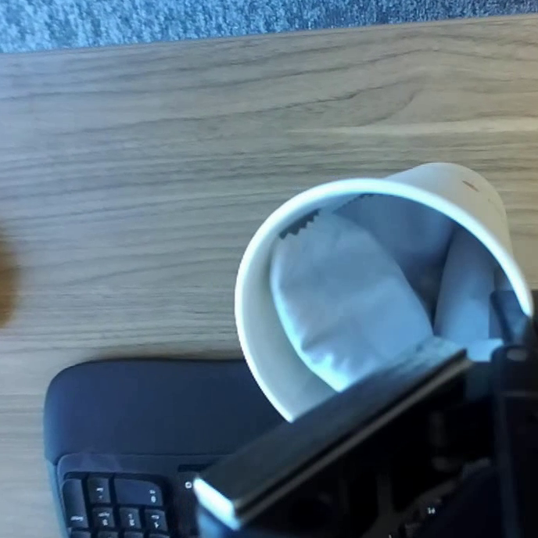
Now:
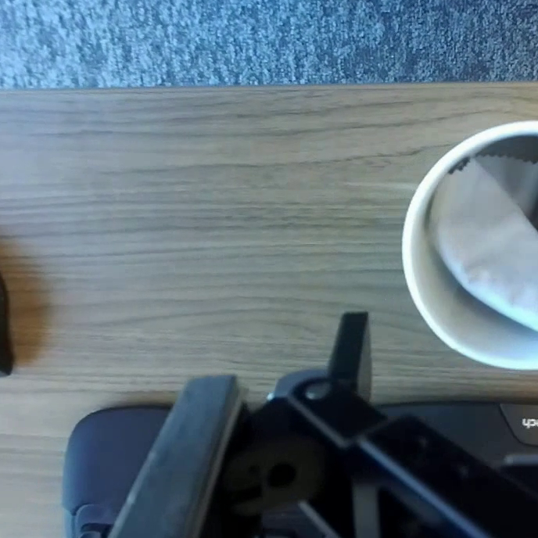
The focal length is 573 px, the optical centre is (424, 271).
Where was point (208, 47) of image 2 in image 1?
[177, 17]
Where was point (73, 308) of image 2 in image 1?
[39, 269]
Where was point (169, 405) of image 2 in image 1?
[140, 358]
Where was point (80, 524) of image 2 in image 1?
[62, 473]
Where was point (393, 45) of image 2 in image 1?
[363, 5]
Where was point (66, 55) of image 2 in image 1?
[35, 33]
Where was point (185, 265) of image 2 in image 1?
[142, 220]
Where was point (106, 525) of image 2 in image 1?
[89, 473]
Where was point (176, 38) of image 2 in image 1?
[144, 9]
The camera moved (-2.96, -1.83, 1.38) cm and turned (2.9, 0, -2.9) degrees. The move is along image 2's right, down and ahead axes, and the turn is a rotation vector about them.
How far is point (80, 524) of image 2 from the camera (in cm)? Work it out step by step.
In image 1: (62, 473)
Lens distortion: small
With the camera's turn undone = (62, 473) rotated by (-2.9, 0, 2.9) degrees = (45, 487)
Shift in y = 487 − 524 = -37 px
Pixels from centre = 487 − 271 = 216 px
Depth = (focal length × move down − pixels from centre × move ahead) ÷ shift = (573 × (-1.83) − 216 × 1.38) ÷ (-37) = (-1048.59 − 298.08) ÷ (-37) = -1346.67 ÷ (-37) = 36.4 cm
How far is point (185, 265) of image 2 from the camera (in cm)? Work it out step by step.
In image 1: (142, 220)
Lens distortion: small
With the camera's turn undone = (142, 220) rotated by (-2.9, 0, 2.9) degrees = (145, 235)
Shift in x = 145 − 185 = -40 px
Pixels from centre = 145 − 424 = -279 px
Depth = (focal length × move right − pixels from centre × move ahead) ÷ shift = (573 × (-2.96) − (-279) × 1.38) ÷ (-40) = (-1696.08 − (-385.02)) ÷ (-40) = -1311.06 ÷ (-40) = 32.8 cm
